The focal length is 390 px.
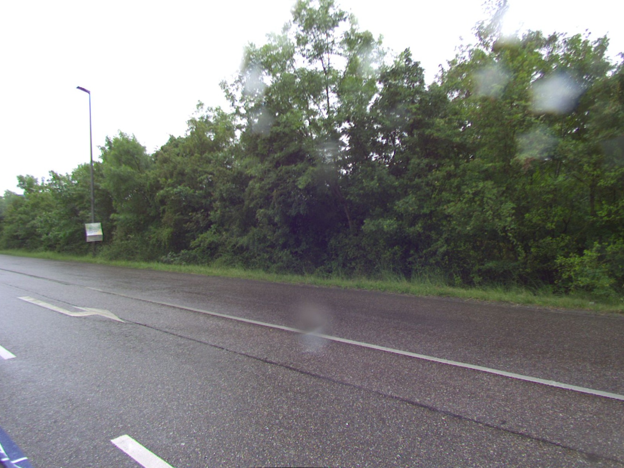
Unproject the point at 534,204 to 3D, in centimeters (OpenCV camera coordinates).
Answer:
(500, -65, 899)

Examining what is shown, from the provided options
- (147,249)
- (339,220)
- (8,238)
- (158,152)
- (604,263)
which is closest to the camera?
(604,263)

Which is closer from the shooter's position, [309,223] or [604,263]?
[604,263]

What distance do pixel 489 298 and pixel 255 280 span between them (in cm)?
706

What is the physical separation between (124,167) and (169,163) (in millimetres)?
3774

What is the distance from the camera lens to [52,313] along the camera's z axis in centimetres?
751

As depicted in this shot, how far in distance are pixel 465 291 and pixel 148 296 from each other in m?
7.55

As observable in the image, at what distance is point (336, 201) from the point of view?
13.7 metres

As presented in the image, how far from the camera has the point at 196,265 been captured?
59.0 feet

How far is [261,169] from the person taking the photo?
39.5ft

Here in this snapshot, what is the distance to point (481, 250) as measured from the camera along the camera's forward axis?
10.4 m

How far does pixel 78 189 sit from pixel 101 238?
6451 mm

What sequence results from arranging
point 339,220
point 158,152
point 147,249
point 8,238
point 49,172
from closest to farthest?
point 339,220 → point 147,249 → point 158,152 → point 49,172 → point 8,238

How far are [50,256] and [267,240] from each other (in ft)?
66.4

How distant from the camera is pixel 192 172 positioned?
1949 centimetres

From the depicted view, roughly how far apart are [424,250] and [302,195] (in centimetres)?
505

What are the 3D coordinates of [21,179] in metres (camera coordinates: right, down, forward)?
(-27.31, -4.96, 35.44)

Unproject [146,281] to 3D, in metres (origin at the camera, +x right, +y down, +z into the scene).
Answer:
(-5.46, 1.52, 12.57)

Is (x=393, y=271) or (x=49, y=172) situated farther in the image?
(x=49, y=172)

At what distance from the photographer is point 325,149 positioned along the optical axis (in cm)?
1216

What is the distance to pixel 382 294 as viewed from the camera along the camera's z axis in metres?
9.76

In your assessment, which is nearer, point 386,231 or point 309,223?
point 386,231

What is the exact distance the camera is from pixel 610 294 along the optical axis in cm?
793
